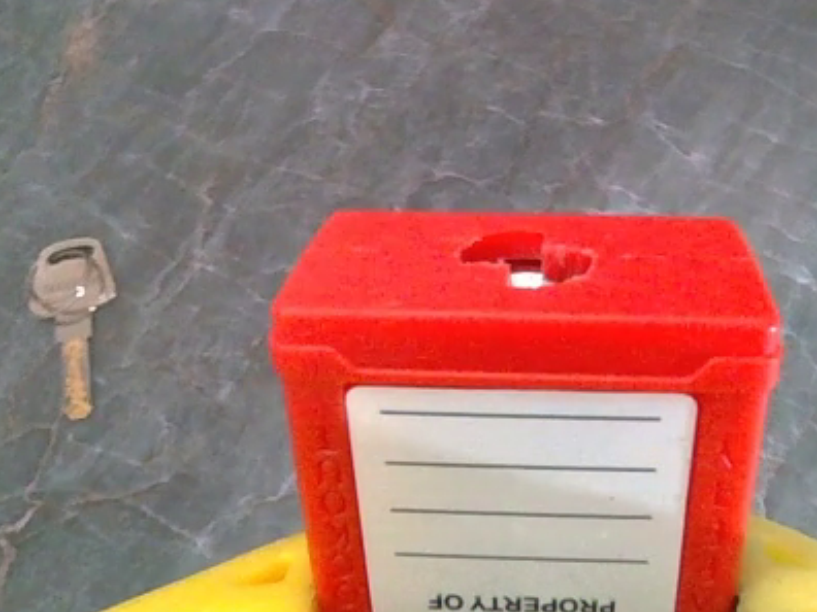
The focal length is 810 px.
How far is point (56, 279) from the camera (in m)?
0.23
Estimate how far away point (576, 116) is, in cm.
24.3
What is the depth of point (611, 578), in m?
0.07
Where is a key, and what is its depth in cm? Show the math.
Pixel: (71, 281)
Edge pixels: (72, 240), (72, 419)
Apparent size = 419 - 240 = 179 px
Physical size ≈ 5.2 cm
Distance = focal length × physical size / apparent size = 810 × 5.2 / 179 = 23.5 cm
